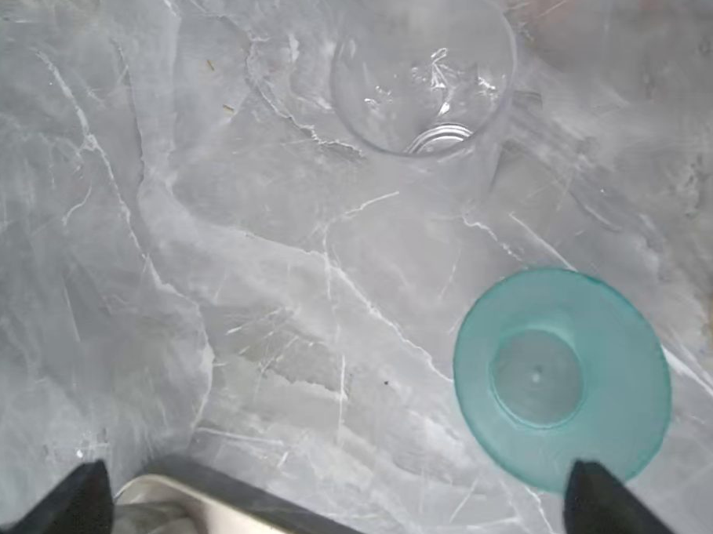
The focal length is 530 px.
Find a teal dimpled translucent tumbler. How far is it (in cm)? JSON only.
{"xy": [562, 375], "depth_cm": 20.8}
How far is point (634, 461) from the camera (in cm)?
19.3
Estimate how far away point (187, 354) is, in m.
0.380
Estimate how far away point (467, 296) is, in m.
0.337
